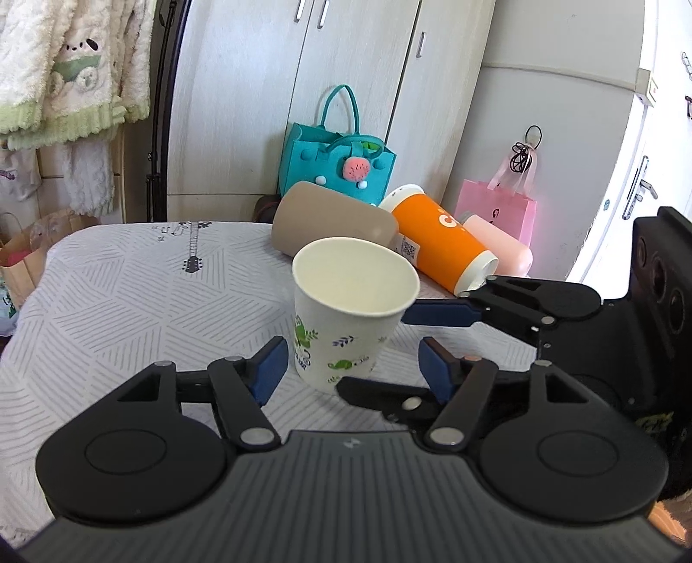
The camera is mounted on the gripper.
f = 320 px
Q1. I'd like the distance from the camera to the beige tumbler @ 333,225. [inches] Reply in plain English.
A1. Its depth is about 10.6 in.

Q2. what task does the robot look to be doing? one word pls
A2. Grasping

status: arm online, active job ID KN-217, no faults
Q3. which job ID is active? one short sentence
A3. The active job ID is KN-217.

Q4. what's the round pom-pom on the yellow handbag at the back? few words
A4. bag is teal, pom-pom is pink

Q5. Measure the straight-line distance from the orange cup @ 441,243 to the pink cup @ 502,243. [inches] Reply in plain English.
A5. Around 4.4 in, point to point.

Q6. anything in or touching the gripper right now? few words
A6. white cup with leafy print, between the jaws

